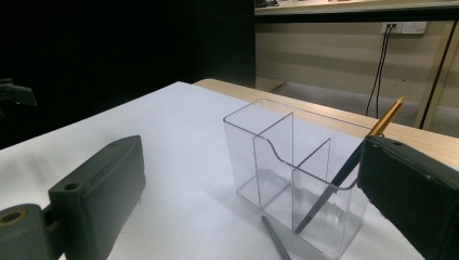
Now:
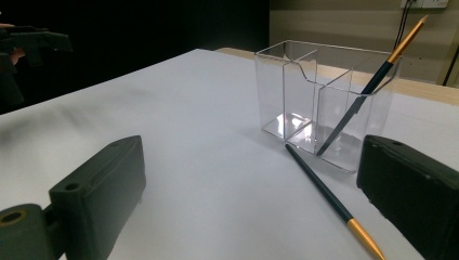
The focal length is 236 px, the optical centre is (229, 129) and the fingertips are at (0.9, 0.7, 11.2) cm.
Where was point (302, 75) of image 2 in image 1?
[273, 152]
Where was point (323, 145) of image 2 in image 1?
[302, 220]
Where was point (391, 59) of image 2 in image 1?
[372, 134]
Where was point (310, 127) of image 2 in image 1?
[287, 193]
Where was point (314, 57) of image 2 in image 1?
[288, 124]
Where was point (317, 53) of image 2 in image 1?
[292, 116]
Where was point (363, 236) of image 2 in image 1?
out of view
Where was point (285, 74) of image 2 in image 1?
[255, 146]
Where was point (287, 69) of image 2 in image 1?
[257, 143]
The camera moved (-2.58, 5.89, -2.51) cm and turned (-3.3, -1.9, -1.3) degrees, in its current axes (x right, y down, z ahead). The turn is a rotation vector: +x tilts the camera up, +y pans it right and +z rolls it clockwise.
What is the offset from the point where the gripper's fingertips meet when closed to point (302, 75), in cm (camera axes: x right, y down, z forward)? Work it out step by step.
Same point in image 1: (273, 152)
Lens distortion: small
With the camera's turn undone = (273, 152) rotated by (3.3, 1.9, 1.3) degrees = (281, 140)
Parallax in y = 140 - 75 = 65 px
Pixels from centre = 140 - 129 = 11 px
Depth = (focal length × move down - pixels from centre × move ahead) / parallax = (236 × 5.89 - 11 × (-2.51)) / 65 = (1390.04 - (-27.61)) / 65 = 1417.65 / 65 = 21.8 cm
Right of the camera = (x - centre x) × depth / focal length = (302 - 229) × 21.8 / 236 = 6.7 cm
Down from the camera = (y - centre y) × depth / focal length = (75 - 129) × 21.8 / 236 = -5.0 cm
From the fingertips = (right, down, depth) - fingertips = (6.7, -5.0, 21.8) - (0.9, 0.7, 11.2) = (5.8, -5.7, 10.6) cm
Would closing now pinch that exact spot? no
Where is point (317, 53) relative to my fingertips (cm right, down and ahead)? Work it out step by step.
Same point in image 1: (292, 116)
Lens distortion: small
With the camera's turn undone = (292, 116) rotated by (3.3, 1.9, 1.3) degrees = (301, 104)
Parallax in y = 104 - 53 = 51 px
Pixels from centre = 104 - 129 = -25 px
Depth = (focal length × move down - pixels from centre × move ahead) / parallax = (236 × 5.89 - (-25) × (-2.51)) / 51 = (1390.04 - 62.75) / 51 = 1327.29 / 51 = 26.0 cm
Right of the camera ≈ 9.9 cm
Down from the camera ≈ -8.4 cm
From the fingertips = (right, down, depth) - fingertips = (9.9, -8.4, 26.0) - (0.9, 0.7, 11.2) = (9.0, -9.1, 14.8) cm
Would closing now pinch that exact spot? no
